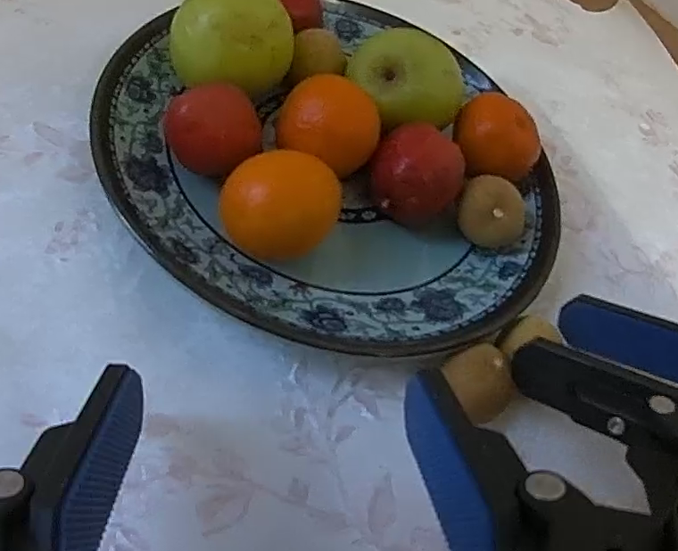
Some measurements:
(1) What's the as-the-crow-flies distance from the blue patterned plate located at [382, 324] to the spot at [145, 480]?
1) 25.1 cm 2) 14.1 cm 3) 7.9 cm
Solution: 3
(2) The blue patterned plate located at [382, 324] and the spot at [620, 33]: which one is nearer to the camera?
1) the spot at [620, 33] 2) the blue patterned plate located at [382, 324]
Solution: 2
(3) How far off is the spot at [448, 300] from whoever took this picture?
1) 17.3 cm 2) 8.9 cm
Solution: 1
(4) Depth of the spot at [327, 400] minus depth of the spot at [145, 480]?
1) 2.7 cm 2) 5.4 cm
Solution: 1
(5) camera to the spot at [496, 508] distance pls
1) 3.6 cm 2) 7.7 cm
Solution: 2
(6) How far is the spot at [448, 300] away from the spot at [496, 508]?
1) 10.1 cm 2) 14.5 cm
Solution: 1
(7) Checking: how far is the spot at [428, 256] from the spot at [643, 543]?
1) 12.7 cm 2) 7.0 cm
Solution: 1
